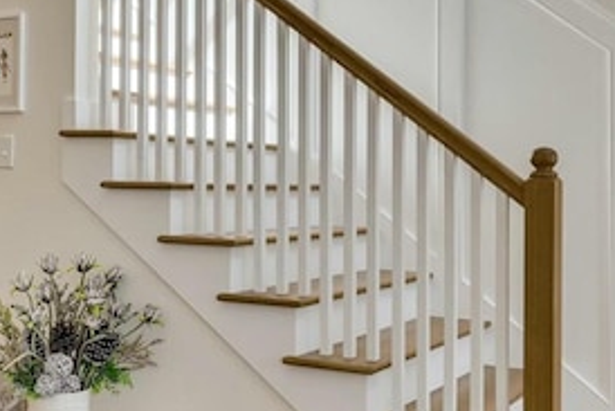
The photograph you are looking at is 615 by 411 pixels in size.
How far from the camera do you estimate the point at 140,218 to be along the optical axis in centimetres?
300

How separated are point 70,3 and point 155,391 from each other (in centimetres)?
141

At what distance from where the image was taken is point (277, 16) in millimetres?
2789

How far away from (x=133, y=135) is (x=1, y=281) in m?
0.80

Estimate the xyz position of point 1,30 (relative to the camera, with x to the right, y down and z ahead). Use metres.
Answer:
(-1.15, -0.66, 3.32)

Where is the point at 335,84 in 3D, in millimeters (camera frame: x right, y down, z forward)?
(125, -533, 3848)

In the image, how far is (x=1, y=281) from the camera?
3.35 m

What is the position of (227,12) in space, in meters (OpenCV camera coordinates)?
(-0.30, -0.72, 3.29)

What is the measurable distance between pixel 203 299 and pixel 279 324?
0.98ft

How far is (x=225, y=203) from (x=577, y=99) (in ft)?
4.41

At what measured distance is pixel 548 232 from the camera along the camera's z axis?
230 cm

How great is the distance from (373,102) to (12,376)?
1401 mm

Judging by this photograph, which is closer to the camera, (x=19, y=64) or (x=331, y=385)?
(x=331, y=385)

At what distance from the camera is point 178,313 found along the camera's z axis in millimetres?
2929

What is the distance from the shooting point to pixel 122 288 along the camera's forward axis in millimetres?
3038

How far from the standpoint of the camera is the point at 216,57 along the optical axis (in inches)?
114

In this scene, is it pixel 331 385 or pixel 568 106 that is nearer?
pixel 331 385

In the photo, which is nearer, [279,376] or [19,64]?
[279,376]

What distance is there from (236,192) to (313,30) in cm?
57

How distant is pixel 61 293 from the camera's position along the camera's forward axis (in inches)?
113

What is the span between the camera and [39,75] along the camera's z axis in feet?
10.7
